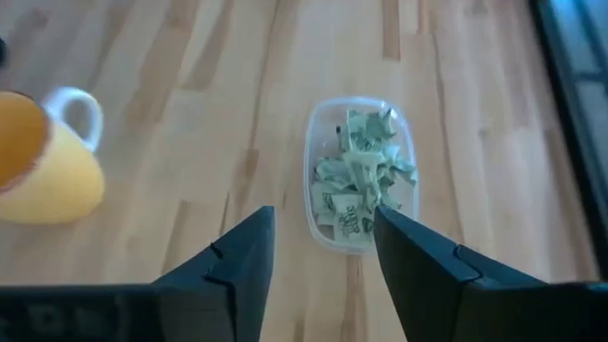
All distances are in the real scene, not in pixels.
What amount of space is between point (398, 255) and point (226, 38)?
37.3 centimetres

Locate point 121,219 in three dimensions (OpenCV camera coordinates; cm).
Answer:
(-17.2, 4.6, 29.0)

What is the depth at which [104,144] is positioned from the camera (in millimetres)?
319

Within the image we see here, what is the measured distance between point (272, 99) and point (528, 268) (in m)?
0.309

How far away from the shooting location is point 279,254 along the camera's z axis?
0.287 metres

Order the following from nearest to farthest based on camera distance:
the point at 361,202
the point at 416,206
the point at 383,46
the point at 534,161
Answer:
the point at 361,202
the point at 416,206
the point at 534,161
the point at 383,46

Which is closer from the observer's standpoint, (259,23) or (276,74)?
(276,74)

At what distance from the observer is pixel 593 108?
0.353 meters

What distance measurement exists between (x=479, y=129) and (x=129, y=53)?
1.374ft

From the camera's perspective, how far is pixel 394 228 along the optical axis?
8.9cm

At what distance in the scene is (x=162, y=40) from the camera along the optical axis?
379 millimetres

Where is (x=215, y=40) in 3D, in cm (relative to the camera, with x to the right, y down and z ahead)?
(-10.9, -16.2, 38.3)

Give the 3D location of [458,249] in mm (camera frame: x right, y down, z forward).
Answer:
(37, 19, 74)

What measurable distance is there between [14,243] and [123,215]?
0.307 ft

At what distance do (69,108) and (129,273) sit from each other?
0.194 metres

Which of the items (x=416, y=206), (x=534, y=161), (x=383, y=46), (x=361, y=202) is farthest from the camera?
(x=383, y=46)

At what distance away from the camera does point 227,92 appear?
0.353 m

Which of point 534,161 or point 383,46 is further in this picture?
point 383,46

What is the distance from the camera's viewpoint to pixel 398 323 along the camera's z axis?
0.884ft

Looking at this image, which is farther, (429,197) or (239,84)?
(239,84)

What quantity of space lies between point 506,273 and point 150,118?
35.0 cm

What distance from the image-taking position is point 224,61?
1.215 feet

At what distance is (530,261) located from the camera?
0.974ft
